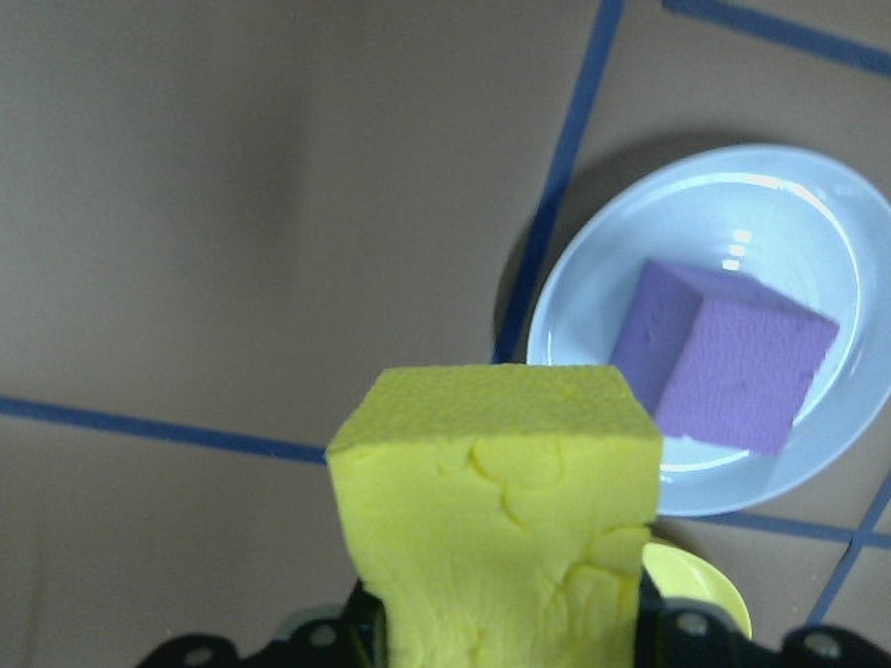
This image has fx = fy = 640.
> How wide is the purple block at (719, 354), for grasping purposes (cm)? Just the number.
8.1
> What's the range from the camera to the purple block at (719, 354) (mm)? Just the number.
249
